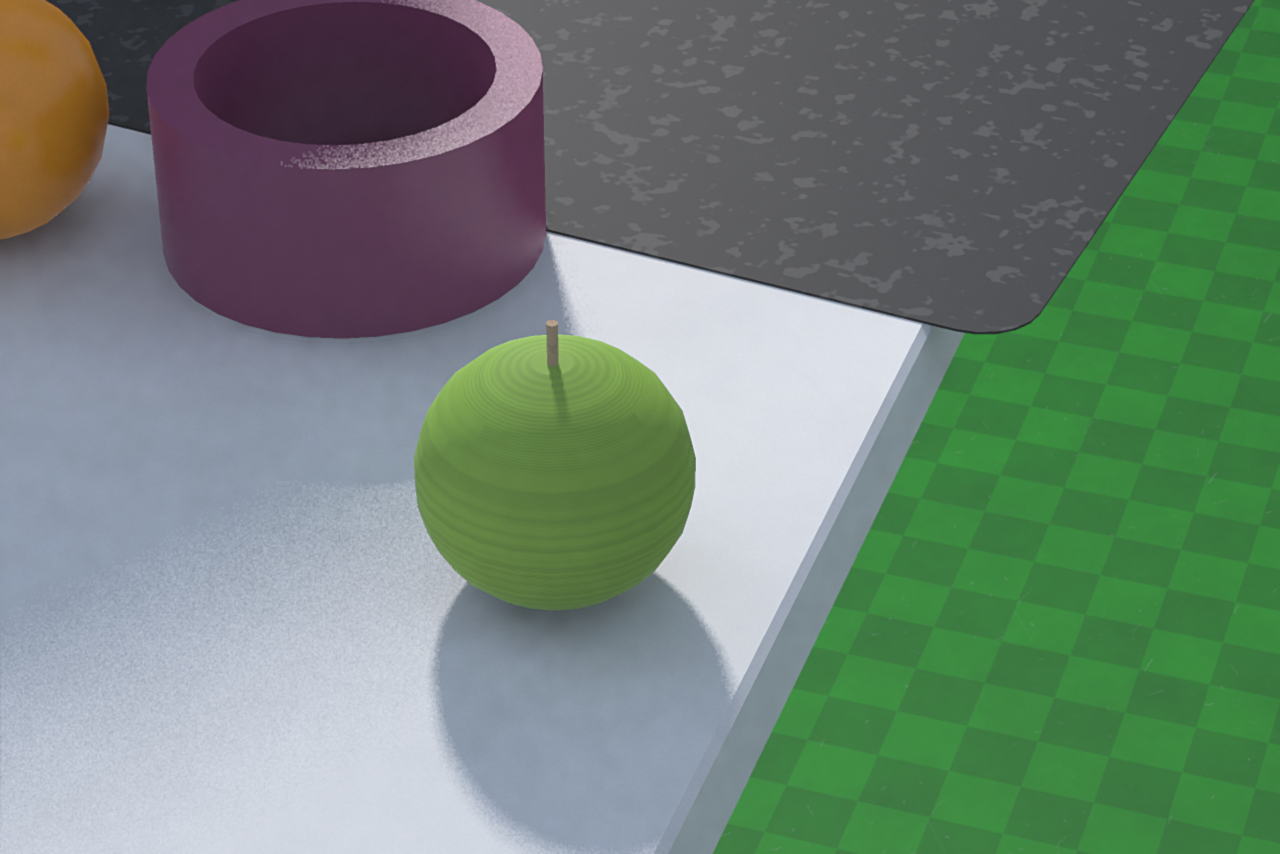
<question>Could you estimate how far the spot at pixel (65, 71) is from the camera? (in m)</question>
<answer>0.799</answer>
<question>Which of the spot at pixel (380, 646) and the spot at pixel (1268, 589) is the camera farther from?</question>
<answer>spot at pixel (1268, 589)</answer>
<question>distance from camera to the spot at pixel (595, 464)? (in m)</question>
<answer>0.663</answer>
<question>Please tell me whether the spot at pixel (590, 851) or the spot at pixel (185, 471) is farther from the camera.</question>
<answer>spot at pixel (185, 471)</answer>
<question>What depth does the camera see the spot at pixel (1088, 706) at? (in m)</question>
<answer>1.951</answer>
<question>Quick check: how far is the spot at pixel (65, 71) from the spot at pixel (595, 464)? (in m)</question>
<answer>0.214</answer>
